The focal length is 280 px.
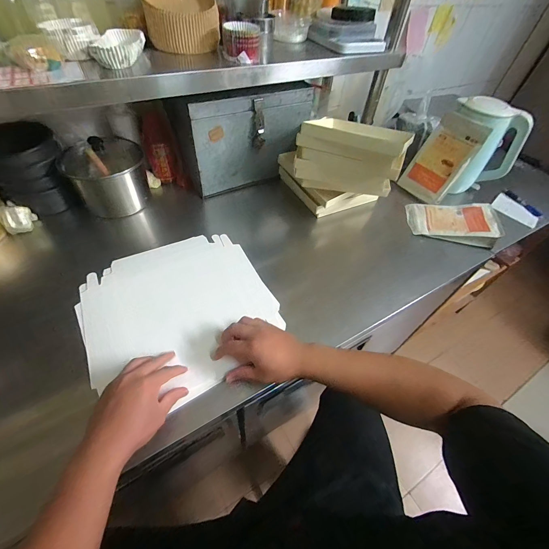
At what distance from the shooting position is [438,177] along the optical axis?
82.2 cm

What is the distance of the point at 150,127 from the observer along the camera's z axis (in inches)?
28.32

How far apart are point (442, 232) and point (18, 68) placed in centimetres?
97.1

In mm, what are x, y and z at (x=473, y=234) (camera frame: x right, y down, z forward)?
(517, -105, 721)

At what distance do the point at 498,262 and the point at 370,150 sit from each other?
3.004 feet

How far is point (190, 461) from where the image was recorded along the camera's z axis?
95.7 cm

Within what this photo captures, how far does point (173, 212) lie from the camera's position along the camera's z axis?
0.89 meters

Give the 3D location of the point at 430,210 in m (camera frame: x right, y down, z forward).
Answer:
(0.451, -0.185, 0.801)

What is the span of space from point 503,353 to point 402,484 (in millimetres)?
943

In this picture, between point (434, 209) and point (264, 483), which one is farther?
point (264, 483)

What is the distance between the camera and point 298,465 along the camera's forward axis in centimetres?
63.9

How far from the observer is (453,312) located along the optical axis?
1.52 meters

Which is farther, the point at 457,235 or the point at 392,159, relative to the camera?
the point at 457,235

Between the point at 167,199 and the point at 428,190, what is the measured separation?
2.610 feet

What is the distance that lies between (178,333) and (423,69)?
138.7 cm

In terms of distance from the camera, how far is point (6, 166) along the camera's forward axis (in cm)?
62.1

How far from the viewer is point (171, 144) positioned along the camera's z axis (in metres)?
0.77

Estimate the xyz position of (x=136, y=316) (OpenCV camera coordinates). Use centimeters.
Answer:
(-26.8, 8.1, 53.7)

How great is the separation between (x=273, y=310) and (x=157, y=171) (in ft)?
1.80

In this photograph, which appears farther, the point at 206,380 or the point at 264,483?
the point at 264,483

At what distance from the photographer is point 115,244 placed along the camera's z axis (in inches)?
30.68

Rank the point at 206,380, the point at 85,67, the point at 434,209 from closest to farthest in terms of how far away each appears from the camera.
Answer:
the point at 206,380, the point at 85,67, the point at 434,209

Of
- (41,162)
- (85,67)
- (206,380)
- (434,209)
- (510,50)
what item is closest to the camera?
(206,380)
